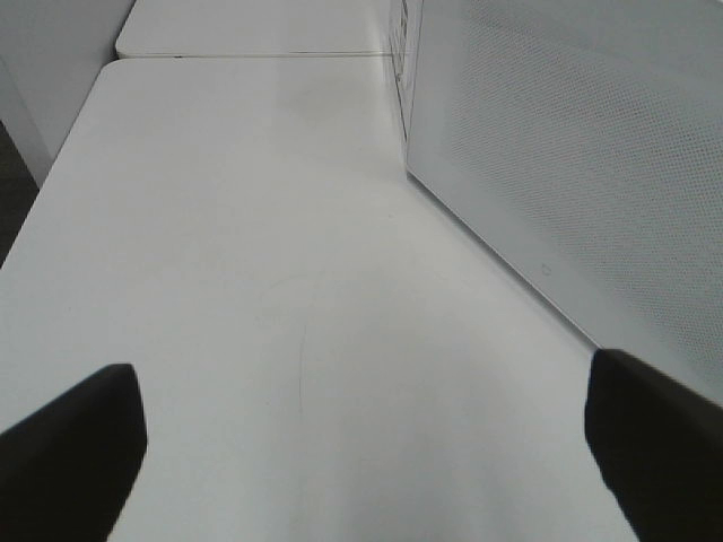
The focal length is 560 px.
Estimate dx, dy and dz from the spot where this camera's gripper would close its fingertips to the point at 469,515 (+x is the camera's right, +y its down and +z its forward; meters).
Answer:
(0.064, 0.125, 0.206)

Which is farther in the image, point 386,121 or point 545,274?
point 386,121

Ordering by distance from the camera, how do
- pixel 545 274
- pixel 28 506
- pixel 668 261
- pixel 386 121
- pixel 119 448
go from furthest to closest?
pixel 386 121, pixel 545 274, pixel 668 261, pixel 119 448, pixel 28 506

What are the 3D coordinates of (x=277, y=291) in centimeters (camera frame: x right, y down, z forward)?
(-6.5, 3.6, 44.0)

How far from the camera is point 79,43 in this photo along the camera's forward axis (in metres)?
0.623

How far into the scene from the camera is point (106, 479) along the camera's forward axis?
10.4cm

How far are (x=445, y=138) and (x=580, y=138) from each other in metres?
0.138

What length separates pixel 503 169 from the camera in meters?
0.412

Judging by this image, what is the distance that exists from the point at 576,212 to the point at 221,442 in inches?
10.68

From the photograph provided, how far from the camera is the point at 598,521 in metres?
0.325

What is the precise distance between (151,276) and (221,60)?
342 mm

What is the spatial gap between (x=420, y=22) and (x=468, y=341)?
0.805 ft

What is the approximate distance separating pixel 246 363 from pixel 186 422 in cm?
5.5

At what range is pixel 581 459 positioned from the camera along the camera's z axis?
0.350m

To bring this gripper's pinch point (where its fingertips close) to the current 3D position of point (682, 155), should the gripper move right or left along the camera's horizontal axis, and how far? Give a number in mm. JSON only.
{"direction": "right", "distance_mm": 163}

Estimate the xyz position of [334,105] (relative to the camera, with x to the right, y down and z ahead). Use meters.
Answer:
(-0.027, -0.156, 0.618)

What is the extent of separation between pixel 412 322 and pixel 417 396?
61 millimetres

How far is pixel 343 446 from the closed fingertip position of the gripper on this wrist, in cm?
25.2

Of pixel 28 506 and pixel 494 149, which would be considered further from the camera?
pixel 494 149

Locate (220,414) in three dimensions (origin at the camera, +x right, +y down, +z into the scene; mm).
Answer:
(-91, 111, 369)

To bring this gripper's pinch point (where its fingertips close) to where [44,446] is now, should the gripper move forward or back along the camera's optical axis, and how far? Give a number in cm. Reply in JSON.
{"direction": "back", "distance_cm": 3.4}

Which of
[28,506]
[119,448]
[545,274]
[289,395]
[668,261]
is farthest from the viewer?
[545,274]

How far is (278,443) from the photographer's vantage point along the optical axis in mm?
356

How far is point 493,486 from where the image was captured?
0.338 meters

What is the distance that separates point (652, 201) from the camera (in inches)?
12.21

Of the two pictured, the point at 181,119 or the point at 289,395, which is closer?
the point at 289,395

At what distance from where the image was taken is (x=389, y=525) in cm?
32.3
